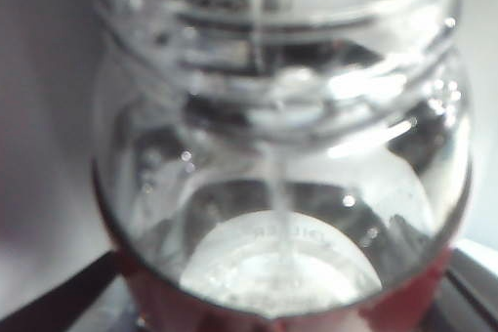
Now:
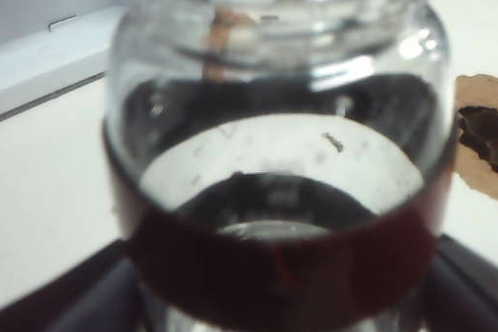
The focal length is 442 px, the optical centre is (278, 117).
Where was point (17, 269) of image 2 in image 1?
out of view
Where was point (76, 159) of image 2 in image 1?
out of view
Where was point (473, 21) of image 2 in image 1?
out of view
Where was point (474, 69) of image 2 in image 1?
out of view
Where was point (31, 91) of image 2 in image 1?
out of view
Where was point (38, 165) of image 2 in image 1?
out of view
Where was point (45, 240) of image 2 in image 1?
out of view
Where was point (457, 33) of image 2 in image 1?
out of view
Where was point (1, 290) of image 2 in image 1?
out of view
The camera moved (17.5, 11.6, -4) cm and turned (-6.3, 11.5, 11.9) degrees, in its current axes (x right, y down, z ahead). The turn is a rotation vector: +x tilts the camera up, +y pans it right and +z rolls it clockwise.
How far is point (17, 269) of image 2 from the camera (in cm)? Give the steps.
Match in image 1: out of view, so can't triangulate
Estimated depth ≈ 18.6 cm
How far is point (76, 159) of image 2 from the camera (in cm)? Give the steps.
Match in image 1: out of view, so can't triangulate
Estimated depth ≈ 23.3 cm
